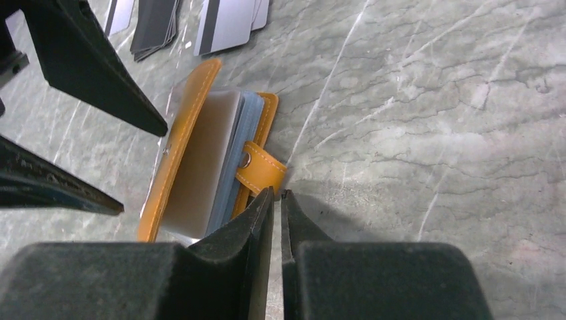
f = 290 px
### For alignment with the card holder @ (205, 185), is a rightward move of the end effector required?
nope

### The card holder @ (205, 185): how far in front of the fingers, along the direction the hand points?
0.7 centimeters

